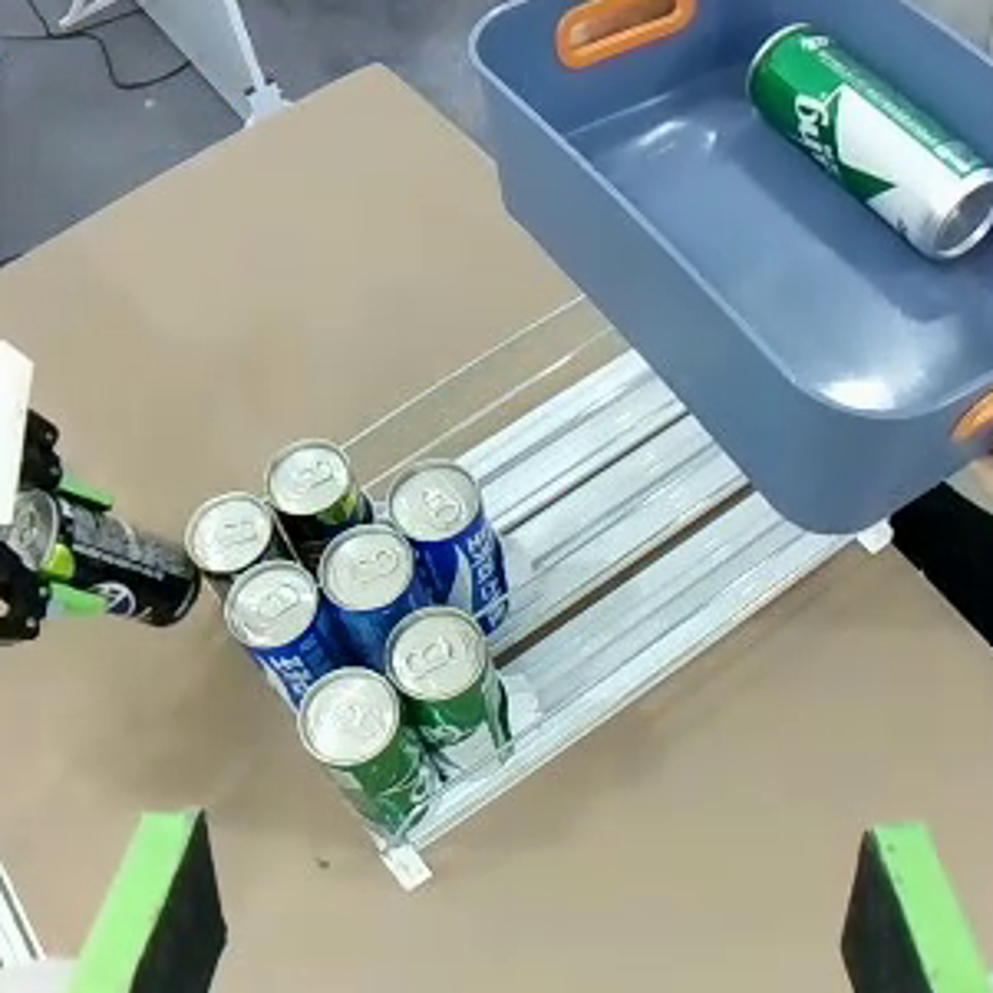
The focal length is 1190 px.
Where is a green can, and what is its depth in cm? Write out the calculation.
Location: (443, 671)
Edges: (406, 708), (495, 672)
Apparent span = √((495 - 406)² + (708 - 672)²) = 96 px
Physical span ≈ 4.8 cm
Distance = focal length · physical span / apparent span = 1190 · 4.8 / 96 = 59.5 cm
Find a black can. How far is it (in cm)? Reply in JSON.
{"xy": [107, 569], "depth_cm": 61.8}
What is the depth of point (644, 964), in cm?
63.5
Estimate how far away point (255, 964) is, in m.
0.660
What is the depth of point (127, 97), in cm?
247.2
